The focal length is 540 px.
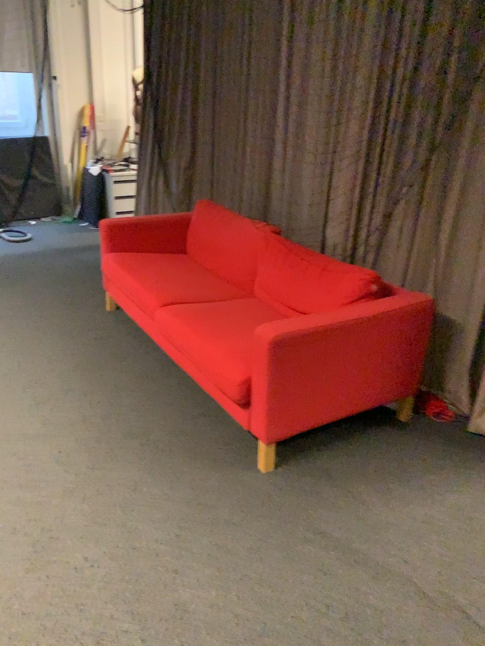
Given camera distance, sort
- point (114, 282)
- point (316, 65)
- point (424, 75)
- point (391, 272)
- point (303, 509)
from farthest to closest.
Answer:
point (114, 282)
point (316, 65)
point (391, 272)
point (424, 75)
point (303, 509)

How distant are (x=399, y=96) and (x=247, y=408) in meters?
1.65

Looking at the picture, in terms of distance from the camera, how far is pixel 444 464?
2.33m

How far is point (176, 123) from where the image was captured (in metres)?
4.51

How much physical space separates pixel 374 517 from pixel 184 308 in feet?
4.43

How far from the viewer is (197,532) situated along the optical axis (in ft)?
6.30

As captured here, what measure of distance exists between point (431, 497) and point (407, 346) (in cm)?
64

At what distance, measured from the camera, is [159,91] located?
4.61 m

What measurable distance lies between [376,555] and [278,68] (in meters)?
2.90

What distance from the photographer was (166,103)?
457 centimetres

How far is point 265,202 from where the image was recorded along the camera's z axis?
3826 mm

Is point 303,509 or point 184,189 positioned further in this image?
point 184,189

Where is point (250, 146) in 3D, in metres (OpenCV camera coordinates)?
(0.06, -1.21, 3.85)

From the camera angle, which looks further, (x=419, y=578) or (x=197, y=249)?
(x=197, y=249)

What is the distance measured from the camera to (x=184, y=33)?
4258 mm

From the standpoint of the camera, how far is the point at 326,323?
2.08m

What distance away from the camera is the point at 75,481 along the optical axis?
2135 mm

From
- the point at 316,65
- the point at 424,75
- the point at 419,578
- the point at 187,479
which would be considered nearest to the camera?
the point at 419,578

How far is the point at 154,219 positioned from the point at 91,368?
1.22 meters

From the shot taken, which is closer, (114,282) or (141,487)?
(141,487)

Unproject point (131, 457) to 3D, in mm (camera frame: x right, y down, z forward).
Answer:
(-470, 602, 2295)

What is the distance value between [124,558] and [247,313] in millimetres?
1332

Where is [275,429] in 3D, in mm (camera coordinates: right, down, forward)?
(135, 452, 2148)
